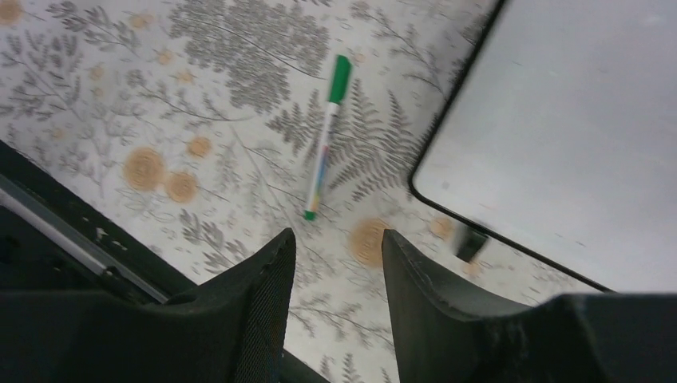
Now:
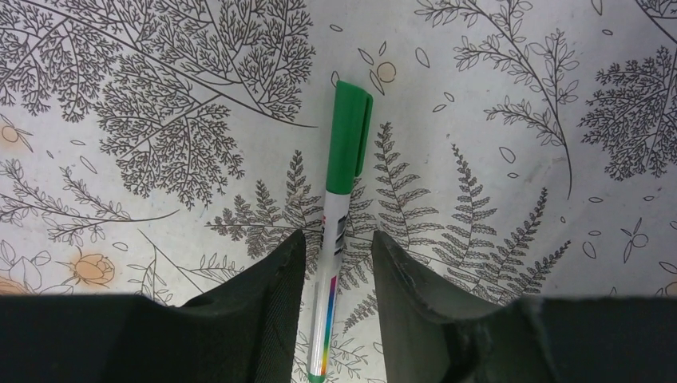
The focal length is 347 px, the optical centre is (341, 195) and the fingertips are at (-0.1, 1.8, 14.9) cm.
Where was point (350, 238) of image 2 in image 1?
[337, 134]
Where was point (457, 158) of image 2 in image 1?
[391, 96]
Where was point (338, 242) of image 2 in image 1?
[330, 134]
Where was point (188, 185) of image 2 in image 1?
[262, 103]
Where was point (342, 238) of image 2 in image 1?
[332, 133]
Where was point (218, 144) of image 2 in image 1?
[280, 84]
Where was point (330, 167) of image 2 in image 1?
[331, 96]
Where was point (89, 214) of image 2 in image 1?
[209, 116]
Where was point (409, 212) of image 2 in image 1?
[368, 121]
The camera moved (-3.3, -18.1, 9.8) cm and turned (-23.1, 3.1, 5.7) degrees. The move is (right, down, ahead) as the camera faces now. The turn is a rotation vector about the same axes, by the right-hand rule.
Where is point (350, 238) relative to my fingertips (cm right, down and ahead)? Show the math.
Match in image 1: (337, 134)
Lens distortion: small
Corrected for the turn = (337, 134) rotated by (23.1, -3.1, -5.7) degrees = (301, -29)
Parallax in y = -29 - 238 = -267 px
Pixels from centre = -29 - 195 = -224 px
Depth = (focal length * move down - pixels from centre * move ahead) / parallax = (347 * (-18.1) - (-224) * 9.8) / (-267) = (-6280.7 - (-2195.2)) / (-267) = -4085.5 / (-267) = 15.3 cm
Right of the camera = (x - centre x) * depth / focal length = (350 - 341) * 15.3 / 347 = 0.4 cm
Down from the camera = (y - centre y) * depth / focal length = (238 - 195) * 15.3 / 347 = 1.9 cm
Offset = (right, down, depth) - fingertips = (0.4, 1.9, 15.3) - (-0.1, 1.8, 14.9) = (0.5, 0.1, 0.4) cm
Between the fingers? yes
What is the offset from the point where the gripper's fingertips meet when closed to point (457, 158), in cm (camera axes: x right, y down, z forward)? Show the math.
Match in image 1: (391, 96)
Lens distortion: small
Corrected for the turn = (391, 96) rotated by (23.1, -3.1, -5.7) degrees = (361, -90)
Parallax in y = -90 - 158 = -248 px
Pixels from centre = -90 - 195 = -285 px
Depth = (focal length * move down - pixels from centre * move ahead) / parallax = (347 * (-18.1) - (-285) * 9.8) / (-248) = (-6280.7 - (-2793)) / (-248) = -3487.7 / (-248) = 14.1 cm
Right of the camera = (x - centre x) * depth / focal length = (457 - 341) * 14.1 / 347 = 4.7 cm
Down from the camera = (y - centre y) * depth / focal length = (158 - 195) * 14.1 / 347 = -1.5 cm
Offset = (right, down, depth) - fingertips = (4.7, -1.5, 14.1) - (-0.1, 1.8, 14.9) = (4.8, -3.3, -0.8) cm
Between the fingers? no
